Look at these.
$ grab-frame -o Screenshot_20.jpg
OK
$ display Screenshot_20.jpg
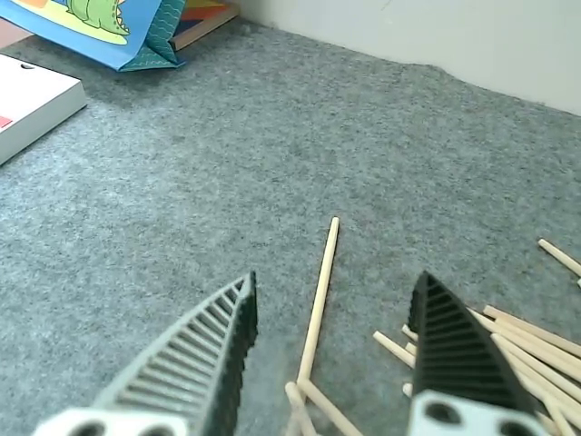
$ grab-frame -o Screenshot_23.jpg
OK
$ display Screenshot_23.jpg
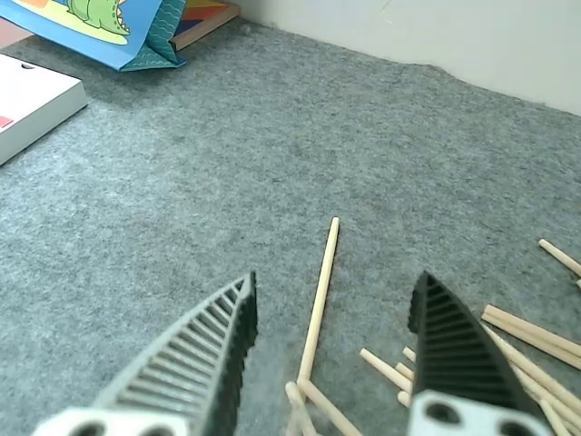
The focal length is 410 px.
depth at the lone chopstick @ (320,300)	23 centimetres
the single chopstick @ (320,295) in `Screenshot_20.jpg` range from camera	23 centimetres
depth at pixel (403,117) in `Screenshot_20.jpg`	36 centimetres
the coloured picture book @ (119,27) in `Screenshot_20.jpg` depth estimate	34 centimetres
